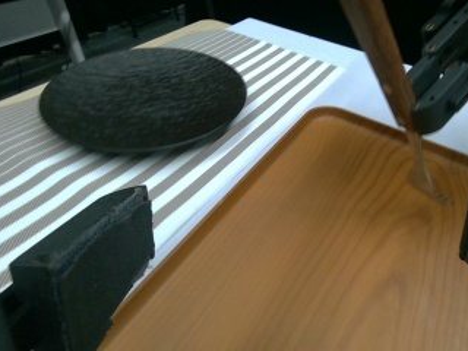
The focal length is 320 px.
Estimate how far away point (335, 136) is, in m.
0.343
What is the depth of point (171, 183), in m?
0.281
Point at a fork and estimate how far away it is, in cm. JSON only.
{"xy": [388, 66], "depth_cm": 15.7}
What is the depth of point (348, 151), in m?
0.326
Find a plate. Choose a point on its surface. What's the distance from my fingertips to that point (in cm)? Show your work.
Where the fingertips would meet: at (305, 196), depth ≈ 11.4 cm
Plate: at (144, 95), depth ≈ 36.2 cm
Ahead = object depth - fingertip depth = 36.2 - 11.4 = 24.8 cm
Right of the fingertips ≈ -16.3 cm
Down from the fingertips ≈ -9.9 cm
Straight-line distance = sqrt(ahead^2 + right^2 + down^2) = sqrt(24.8^2 + (-16.3)^2 + (-9.9)^2) = 31.3 cm
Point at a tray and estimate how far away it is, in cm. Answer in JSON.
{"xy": [319, 242], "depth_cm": 24.5}
